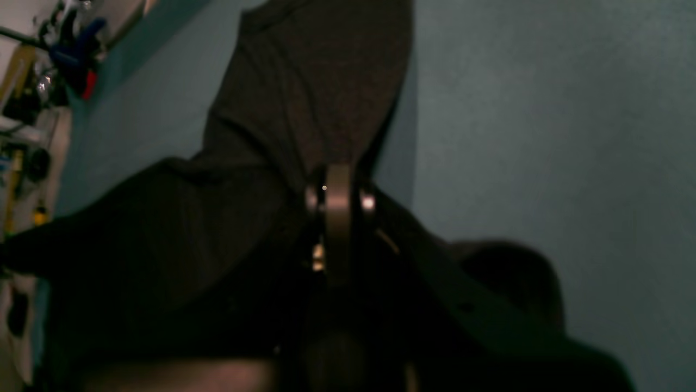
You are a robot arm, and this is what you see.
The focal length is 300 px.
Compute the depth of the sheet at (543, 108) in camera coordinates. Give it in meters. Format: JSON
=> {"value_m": 0.127}
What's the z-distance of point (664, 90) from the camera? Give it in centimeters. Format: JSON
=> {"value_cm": 10.6}
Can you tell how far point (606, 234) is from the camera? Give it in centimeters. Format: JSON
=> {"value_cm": 10.9}
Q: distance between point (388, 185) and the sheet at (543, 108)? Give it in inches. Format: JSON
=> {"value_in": 3.1}
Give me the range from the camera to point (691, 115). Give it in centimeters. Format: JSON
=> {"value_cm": 10.1}
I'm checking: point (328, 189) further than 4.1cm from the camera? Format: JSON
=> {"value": true}
